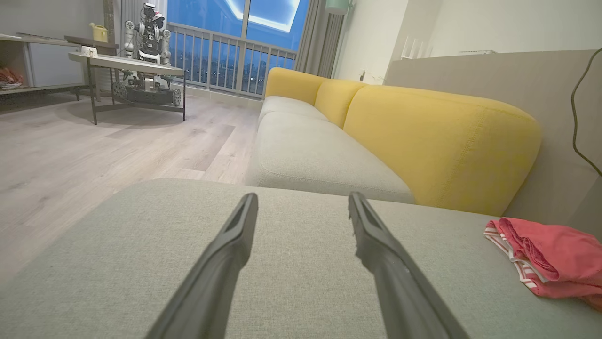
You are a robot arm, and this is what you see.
farther from camera: the point at column 449, row 153 than the point at column 72, row 65? (Y/N)
=> N
What's the distance to the point at column 493, row 20 from the camera position?
=> That's 4.0 ft.
which of the point at column 173, row 155 and the point at column 64, row 104 does the camera see from farther away
=> That's the point at column 64, row 104.
So is the point at column 351, row 67 further from the camera than 3 ft, would you say? (Y/N)
=> Y
camera to the point at column 123, row 262 distance pls
=> I'd estimate 0.9 ft.
